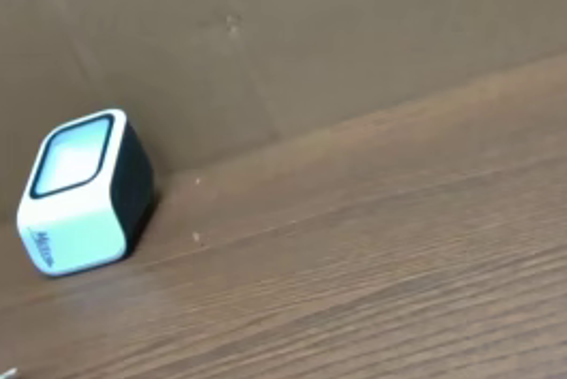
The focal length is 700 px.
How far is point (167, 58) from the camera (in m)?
0.646
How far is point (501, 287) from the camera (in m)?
0.375
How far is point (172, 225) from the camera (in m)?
0.587
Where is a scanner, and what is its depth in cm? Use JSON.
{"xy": [84, 193], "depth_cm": 55.6}
